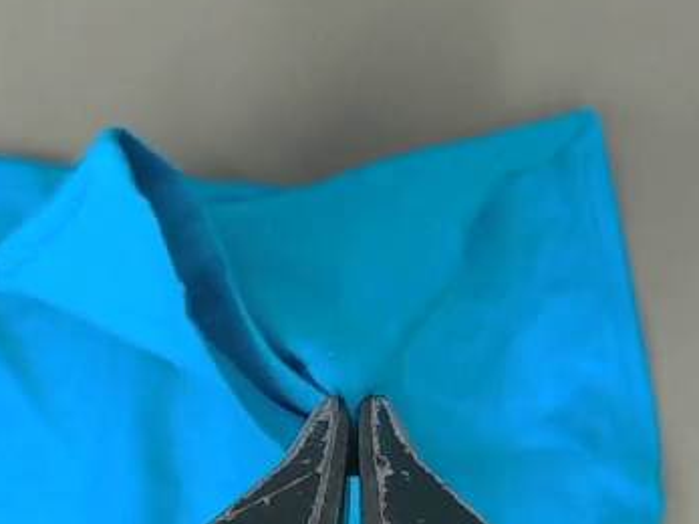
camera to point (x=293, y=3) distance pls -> 32 cm
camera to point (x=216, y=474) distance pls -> 32 cm
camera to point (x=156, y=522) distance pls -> 33 cm
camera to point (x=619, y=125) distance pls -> 28 cm
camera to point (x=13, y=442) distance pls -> 35 cm
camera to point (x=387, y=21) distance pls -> 31 cm
